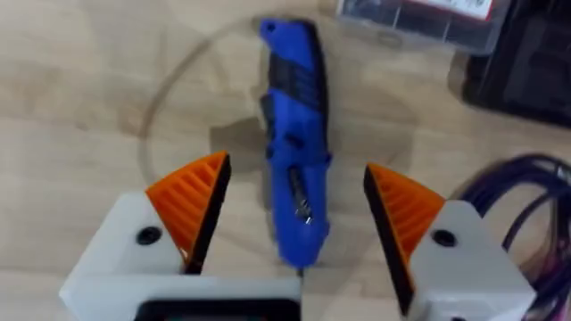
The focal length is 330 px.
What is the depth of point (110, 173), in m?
0.278
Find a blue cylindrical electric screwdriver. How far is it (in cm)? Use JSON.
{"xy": [294, 134], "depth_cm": 25.2}
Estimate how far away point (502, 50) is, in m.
0.253
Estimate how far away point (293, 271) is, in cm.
32.4
